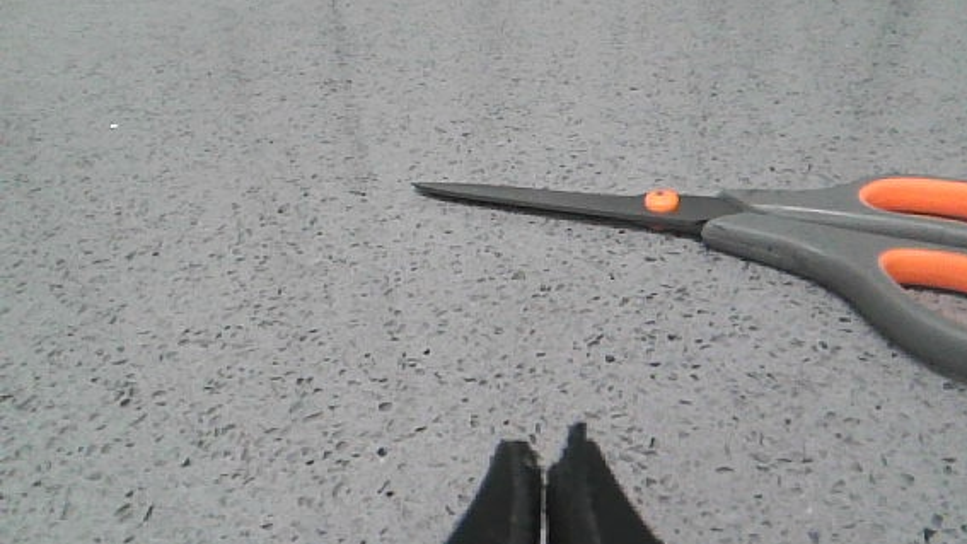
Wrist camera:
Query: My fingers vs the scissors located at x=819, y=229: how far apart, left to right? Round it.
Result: Right 8 centimetres.
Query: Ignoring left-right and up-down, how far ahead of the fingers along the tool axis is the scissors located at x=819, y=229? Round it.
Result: Approximately 12 centimetres.
